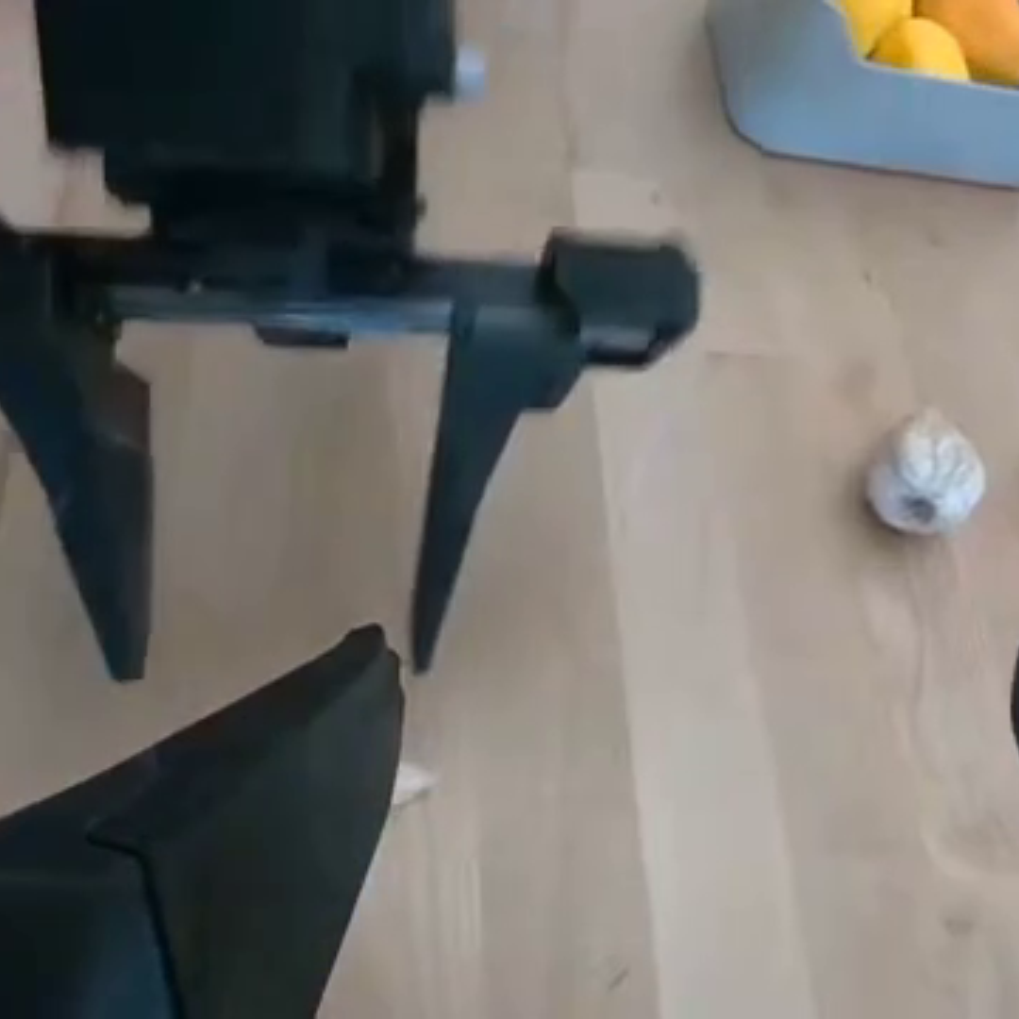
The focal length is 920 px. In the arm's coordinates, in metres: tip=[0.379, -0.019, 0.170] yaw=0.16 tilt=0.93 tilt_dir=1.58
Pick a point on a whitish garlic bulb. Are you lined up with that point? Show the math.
Whitish garlic bulb: at (924, 482)
Going straight down, the gripper lands at: (542, 910)
Gap right in the picture ≈ 0.123 m
Gap up in the picture ≈ 0.140 m
Picture right, in the arm's axes = (cos(yaw), sin(yaw)) = (cos(0.16), sin(0.16)) = (0.987, 0.159)
Picture up, in the arm's axes = (-sin(yaw), cos(yaw)) = (-0.159, 0.987)
Move = gap right × picture right + gap up × picture up = 0.123 × (0.987, 0.159) + 0.140 × (-0.159, 0.987) = (0.099, 0.158) m
Target = tip + move = (0.379, -0.019) + (0.099, 0.158) = (0.478, 0.139) m
Length of the move = √(0.099² + 0.158²) = 0.186 m
Lined up (within 0.02 m)? 0.186 ≥ 0.02, so no
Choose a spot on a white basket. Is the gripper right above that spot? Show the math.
White basket: at (830, 108)
Going straight down, the gripper lands at: (542, 910)
Gap right in the picture ≈ 0.106 m
Gap up in the picture ≈ 0.335 m
Picture right, in the arm's axes = (cos(yaw), sin(yaw)) = (cos(0.16), sin(0.16)) = (0.987, 0.159)
Picture up, in the arm's axes = (-sin(yaw), cos(yaw)) = (-0.159, 0.987)
Move = gap right × picture right + gap up × picture up = 0.106 × (0.987, 0.159) + 0.335 × (-0.159, 0.987) = (0.051, 0.347) m
Target = tip + move = (0.379, -0.019) + (0.051, 0.347) = (0.430, 0.328) m
Length of the move = √(0.051² + 0.347²) = 0.351 m
Lined up (within 0.02 m)? 0.351 ≥ 0.02, so no
